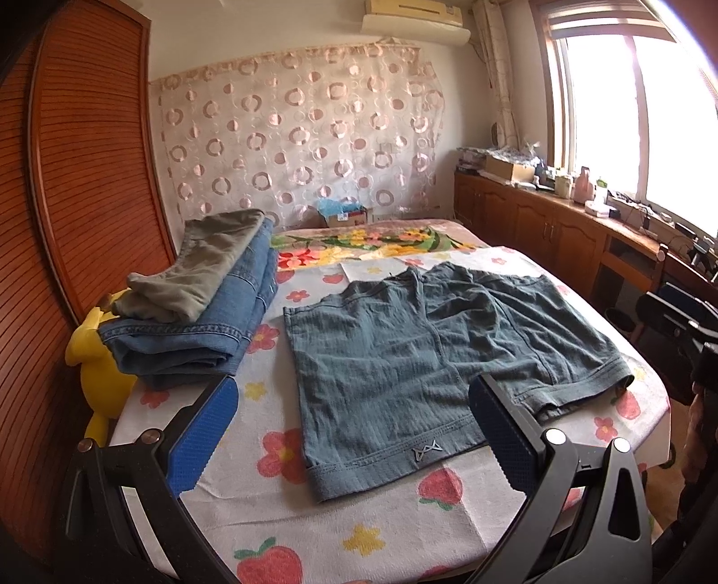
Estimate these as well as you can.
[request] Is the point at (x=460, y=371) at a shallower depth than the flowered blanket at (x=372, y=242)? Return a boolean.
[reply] True
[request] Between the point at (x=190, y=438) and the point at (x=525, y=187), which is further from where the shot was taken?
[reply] The point at (x=525, y=187).
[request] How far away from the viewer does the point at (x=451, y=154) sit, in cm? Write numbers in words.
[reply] One hundred ninety-five centimetres.
